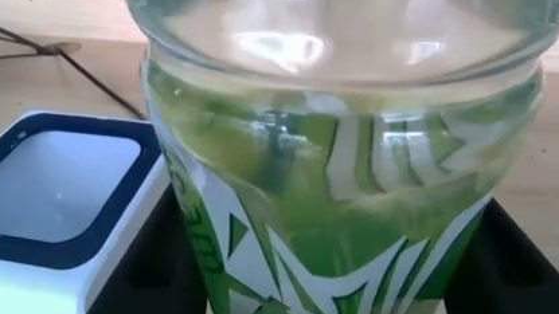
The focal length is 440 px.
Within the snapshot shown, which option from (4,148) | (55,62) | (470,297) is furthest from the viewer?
(55,62)

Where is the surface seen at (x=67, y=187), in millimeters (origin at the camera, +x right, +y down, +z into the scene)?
(-96, 14, 199)

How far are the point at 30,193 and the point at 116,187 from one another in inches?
1.66

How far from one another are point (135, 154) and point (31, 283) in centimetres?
7.4

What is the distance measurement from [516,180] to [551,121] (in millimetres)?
96

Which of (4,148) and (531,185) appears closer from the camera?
(4,148)

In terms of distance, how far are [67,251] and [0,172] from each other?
0.072m

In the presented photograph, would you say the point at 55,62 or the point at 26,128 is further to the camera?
the point at 55,62

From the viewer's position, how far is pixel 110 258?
0.167 m

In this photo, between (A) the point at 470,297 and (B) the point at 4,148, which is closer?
(A) the point at 470,297

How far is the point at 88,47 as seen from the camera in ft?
1.717

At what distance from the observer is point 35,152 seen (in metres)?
0.218

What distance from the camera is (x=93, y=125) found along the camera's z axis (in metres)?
0.229

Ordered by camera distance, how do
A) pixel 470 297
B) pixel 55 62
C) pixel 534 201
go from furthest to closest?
pixel 55 62 > pixel 534 201 > pixel 470 297

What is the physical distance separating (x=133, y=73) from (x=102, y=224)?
312 mm

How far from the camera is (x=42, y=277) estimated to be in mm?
157

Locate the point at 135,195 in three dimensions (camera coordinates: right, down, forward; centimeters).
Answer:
(-6.1, 1.6, 18.7)

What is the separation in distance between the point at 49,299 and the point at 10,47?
0.476 meters

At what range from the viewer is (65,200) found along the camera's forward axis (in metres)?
0.194

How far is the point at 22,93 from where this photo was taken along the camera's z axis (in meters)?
0.419

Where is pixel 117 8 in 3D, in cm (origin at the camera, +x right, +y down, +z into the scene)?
(-19.1, -17.5, 52.5)

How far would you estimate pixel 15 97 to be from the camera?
413 millimetres

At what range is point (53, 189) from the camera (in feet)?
0.654
